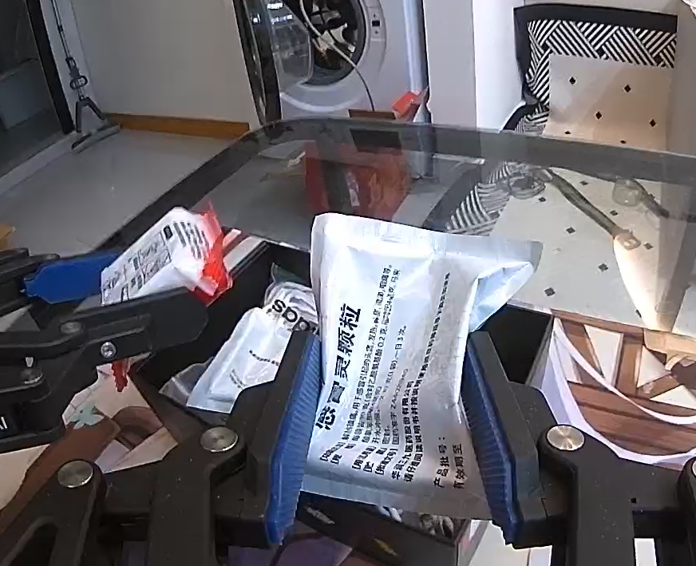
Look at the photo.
Input: How far does the camera sit from point column 306, row 564? No need to be exact.
Output: It's 21cm away.
Input: what depth is point column 108, row 8 at
No need to be exact.
Output: I'd say 168cm.
Input: Distance between point column 108, row 8 and point column 306, row 564 please
No need to be exact.
Output: approx 220cm
Input: Which is the closer of the two, point column 490, row 375 or point column 310, row 558?
Output: Point column 490, row 375.
